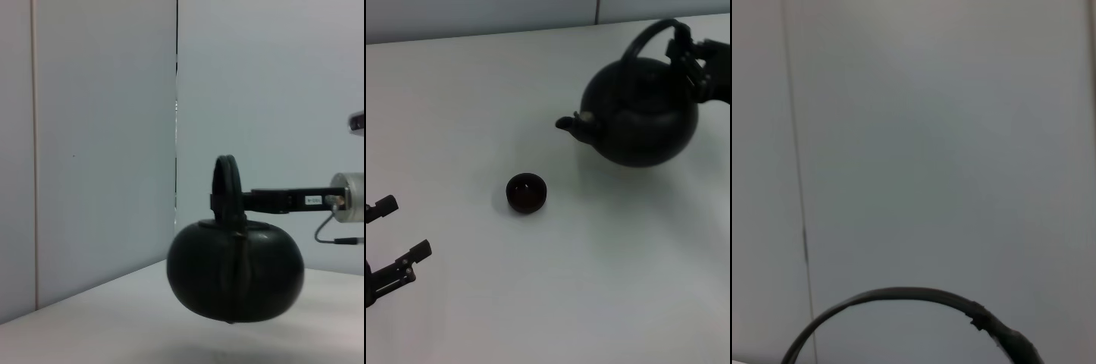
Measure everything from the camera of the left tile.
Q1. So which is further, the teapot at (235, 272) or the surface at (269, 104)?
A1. Looks like the surface at (269, 104).

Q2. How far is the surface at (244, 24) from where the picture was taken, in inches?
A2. Looks like 36.1 in.

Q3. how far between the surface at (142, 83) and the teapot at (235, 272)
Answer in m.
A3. Approximately 0.533 m.

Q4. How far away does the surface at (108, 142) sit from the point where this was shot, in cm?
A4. Its depth is about 76.1 cm.

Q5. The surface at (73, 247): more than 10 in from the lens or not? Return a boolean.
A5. true

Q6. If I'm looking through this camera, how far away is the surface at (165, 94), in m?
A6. 0.933 m or so.

